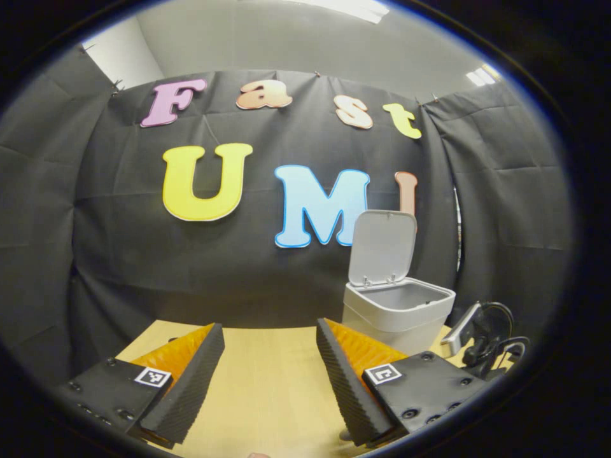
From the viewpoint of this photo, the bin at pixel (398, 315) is 30.5 centimetres away.
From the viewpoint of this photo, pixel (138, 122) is 57.8 centimetres away.
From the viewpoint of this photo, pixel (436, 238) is 99.1 centimetres away.
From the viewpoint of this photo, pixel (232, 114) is 71.2 centimetres away.
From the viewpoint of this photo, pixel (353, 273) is 51.8 centimetres away.
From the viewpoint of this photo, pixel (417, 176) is 100.3 centimetres away.
